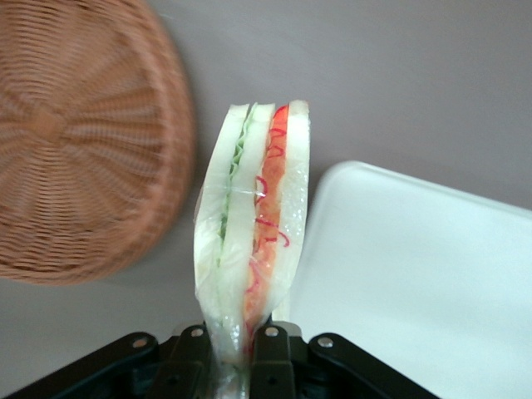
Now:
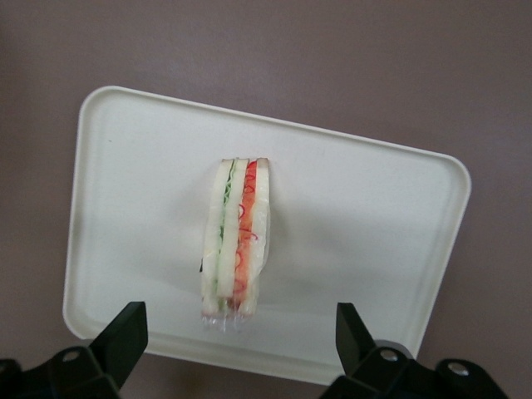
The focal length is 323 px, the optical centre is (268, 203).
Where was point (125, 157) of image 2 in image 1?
[348, 222]
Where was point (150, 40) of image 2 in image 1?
[394, 117]
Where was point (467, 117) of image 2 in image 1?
out of view
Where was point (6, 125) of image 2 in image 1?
hidden
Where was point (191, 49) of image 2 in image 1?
[432, 129]
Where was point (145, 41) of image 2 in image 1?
[389, 118]
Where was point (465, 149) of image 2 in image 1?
out of view
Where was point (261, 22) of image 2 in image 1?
[506, 109]
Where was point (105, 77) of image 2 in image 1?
[343, 148]
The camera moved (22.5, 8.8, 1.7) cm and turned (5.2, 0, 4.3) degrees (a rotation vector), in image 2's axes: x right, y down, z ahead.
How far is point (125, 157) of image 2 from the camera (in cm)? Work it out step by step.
Same point in image 1: (348, 222)
Lens distortion: small
Corrected for the turn = (348, 222) rotated by (-5.2, 0, -4.3) degrees = (351, 245)
Disparity in x = 351 - 125 = 226 px
Pixels from centre = 351 - 268 = 83 px
Depth = (focal length · move right - pixels from centre · move ahead) / disparity = (323 · 22.5 - 83 · 1.7) / 226 = (7267.5 - 141.1) / 226 = 7126.4 / 226 = 31.5 cm
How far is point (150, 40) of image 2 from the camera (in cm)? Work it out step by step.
Same point in image 1: (394, 117)
Lens distortion: small
Corrected for the turn = (394, 117) rotated by (-5.2, 0, -4.3) degrees = (386, 139)
Disparity in x = 386 - 150 = 236 px
Pixels from centre = 386 - 268 = 118 px
Depth = (focal length · move right - pixels from centre · move ahead) / disparity = (323 · 22.5 - 118 · 1.7) / 236 = (7267.5 - 200.6) / 236 = 7066.9 / 236 = 29.9 cm
